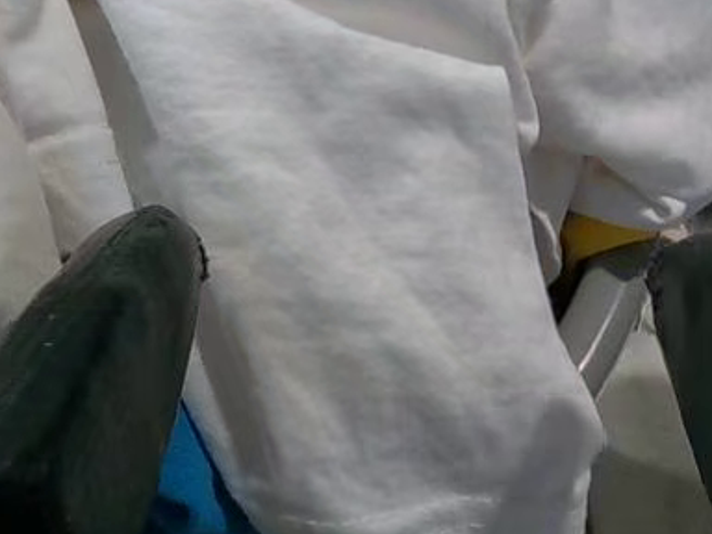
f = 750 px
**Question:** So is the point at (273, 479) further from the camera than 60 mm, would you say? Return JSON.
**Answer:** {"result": true}

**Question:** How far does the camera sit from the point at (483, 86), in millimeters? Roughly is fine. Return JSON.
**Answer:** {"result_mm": 120}

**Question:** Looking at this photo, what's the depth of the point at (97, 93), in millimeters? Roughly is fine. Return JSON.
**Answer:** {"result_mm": 124}

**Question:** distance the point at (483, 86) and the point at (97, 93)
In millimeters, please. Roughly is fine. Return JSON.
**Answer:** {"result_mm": 64}

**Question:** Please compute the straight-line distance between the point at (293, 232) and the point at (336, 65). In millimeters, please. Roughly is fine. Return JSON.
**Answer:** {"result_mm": 27}

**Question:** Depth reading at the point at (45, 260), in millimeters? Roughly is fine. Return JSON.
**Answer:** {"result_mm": 104}

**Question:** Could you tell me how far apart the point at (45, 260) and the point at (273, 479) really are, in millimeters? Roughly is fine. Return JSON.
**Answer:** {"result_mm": 53}

